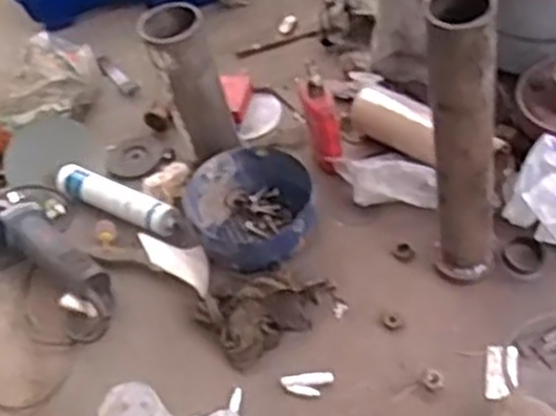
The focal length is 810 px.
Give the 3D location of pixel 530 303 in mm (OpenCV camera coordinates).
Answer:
(363, 136, 1126)

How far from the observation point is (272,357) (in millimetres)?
1142

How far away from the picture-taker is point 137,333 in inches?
47.78

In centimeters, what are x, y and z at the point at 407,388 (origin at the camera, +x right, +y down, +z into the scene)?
(17.6, 24.6, 108.0)

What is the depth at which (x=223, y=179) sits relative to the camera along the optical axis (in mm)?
1329

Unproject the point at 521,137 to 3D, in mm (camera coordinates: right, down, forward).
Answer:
(392, -115, 1276)

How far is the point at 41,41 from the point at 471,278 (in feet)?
3.039

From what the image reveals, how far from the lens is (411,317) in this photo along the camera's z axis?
115.0 centimetres

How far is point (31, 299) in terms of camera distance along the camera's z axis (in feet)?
4.320

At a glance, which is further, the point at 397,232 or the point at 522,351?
the point at 397,232

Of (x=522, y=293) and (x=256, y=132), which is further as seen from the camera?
(x=256, y=132)

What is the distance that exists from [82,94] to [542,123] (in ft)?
2.686

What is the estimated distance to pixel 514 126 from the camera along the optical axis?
1.327 m

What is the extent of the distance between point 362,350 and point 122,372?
345 millimetres

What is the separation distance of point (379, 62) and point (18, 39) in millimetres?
824

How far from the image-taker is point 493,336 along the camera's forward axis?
110.9 centimetres

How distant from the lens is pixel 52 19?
174.0 centimetres

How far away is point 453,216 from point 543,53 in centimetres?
43.2

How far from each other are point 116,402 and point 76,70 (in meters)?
0.707

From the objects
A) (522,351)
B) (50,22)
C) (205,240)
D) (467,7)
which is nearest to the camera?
(467,7)

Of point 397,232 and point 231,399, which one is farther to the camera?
point 397,232

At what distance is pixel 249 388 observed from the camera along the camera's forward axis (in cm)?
111.8

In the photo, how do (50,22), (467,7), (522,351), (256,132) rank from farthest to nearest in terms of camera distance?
(50,22), (256,132), (522,351), (467,7)
